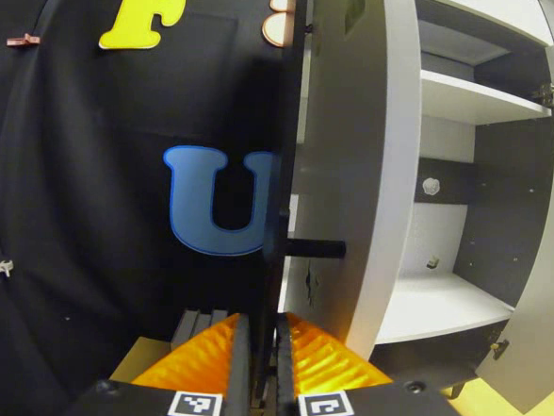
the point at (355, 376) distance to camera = 81 millimeters.
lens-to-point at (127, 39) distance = 597 millimeters.
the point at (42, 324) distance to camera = 690 millimeters.
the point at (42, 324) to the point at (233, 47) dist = 1112 millimeters.
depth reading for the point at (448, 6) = 324 millimeters.
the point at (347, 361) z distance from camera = 92 millimeters.
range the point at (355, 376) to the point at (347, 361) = 11 millimeters.
